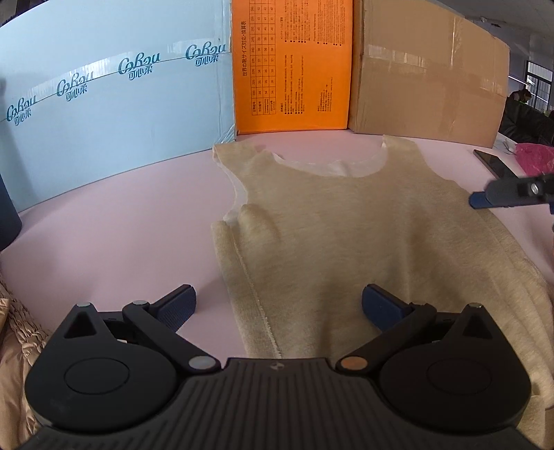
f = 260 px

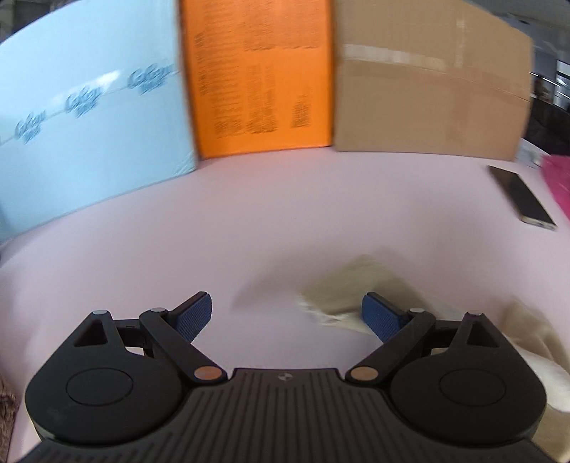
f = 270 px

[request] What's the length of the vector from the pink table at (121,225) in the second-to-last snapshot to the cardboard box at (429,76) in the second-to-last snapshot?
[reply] 522 mm.
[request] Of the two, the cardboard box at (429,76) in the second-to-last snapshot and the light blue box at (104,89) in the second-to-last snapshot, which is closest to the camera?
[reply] The light blue box.
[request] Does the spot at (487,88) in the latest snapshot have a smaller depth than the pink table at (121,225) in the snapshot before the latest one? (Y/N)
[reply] N.
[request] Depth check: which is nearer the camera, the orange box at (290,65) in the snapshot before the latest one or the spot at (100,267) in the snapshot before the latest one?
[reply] The spot at (100,267) in the snapshot before the latest one.
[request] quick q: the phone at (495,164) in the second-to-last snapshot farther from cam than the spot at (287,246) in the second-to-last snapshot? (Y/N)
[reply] Y.
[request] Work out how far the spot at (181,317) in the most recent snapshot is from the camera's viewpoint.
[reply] 101 mm.
